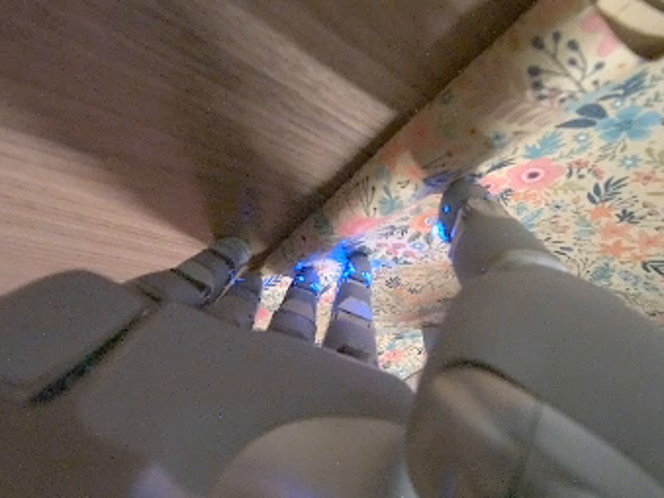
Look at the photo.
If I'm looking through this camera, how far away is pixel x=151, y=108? About 10.4 centimeters.
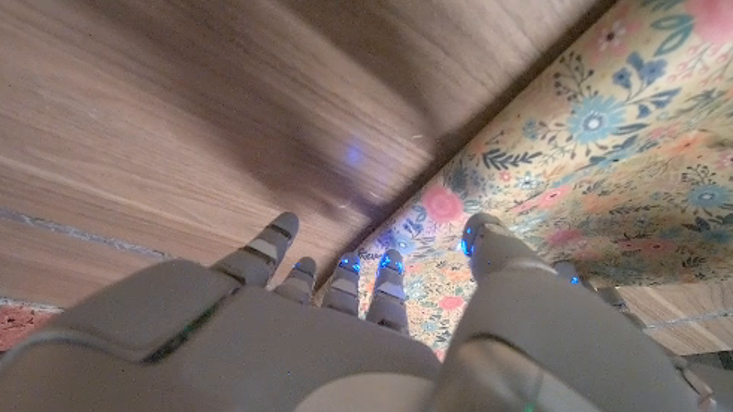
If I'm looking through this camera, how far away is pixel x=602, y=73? About 11.7 centimeters.
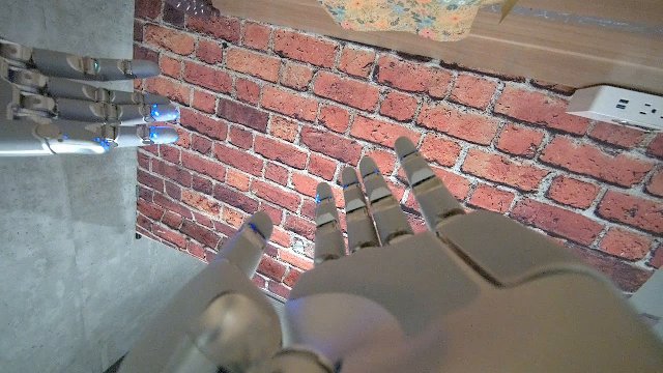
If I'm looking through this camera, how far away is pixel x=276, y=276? About 85.1 centimeters.
